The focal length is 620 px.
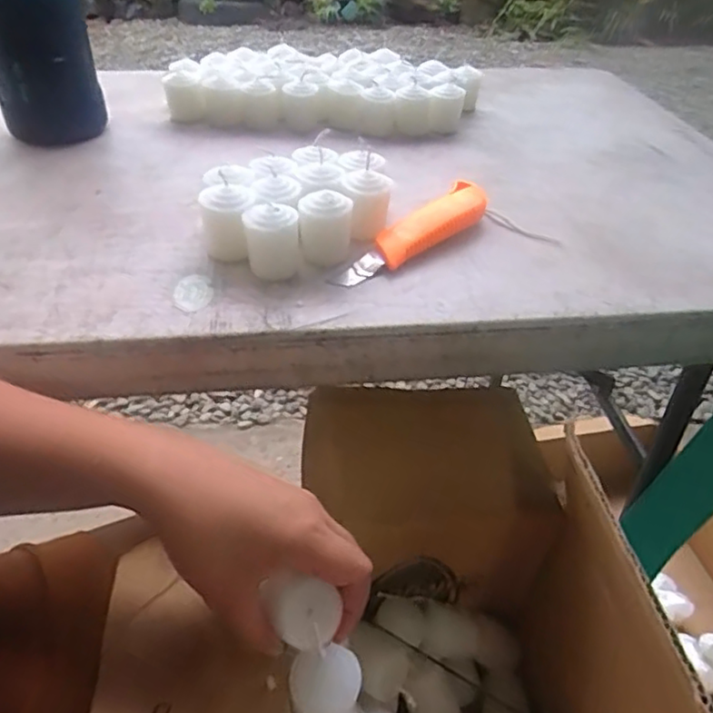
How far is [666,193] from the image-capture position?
1.835 feet

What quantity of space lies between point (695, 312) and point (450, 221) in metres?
0.185

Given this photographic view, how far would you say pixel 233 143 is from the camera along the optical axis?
0.619 meters

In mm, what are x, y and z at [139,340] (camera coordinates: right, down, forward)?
(-132, -12, 385)

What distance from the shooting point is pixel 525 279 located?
0.440 metres

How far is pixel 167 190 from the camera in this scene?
1.728 ft

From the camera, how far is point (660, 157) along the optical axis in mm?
627

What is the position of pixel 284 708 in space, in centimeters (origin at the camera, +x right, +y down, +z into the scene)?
(-3.8, 18.5, 35.4)

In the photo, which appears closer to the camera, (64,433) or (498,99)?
(64,433)

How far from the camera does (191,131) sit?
63.3 cm

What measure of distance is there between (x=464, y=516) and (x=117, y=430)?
24.3cm

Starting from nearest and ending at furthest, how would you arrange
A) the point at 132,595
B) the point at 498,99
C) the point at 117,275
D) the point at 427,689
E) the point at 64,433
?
the point at 64,433, the point at 132,595, the point at 117,275, the point at 427,689, the point at 498,99

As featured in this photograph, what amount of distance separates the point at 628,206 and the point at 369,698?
444mm

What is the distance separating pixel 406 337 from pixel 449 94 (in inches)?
13.94

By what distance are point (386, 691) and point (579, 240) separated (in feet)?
1.188

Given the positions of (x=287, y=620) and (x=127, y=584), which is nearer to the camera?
(x=287, y=620)

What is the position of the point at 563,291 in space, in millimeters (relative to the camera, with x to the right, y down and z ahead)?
(146, -47, 429)

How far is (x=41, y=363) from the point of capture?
0.385m

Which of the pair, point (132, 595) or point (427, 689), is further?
point (427, 689)

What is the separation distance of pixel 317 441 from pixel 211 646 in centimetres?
14.4

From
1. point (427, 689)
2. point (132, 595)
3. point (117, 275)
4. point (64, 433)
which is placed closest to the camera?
point (64, 433)

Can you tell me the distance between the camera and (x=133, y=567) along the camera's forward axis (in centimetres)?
39.2

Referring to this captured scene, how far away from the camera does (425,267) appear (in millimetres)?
452
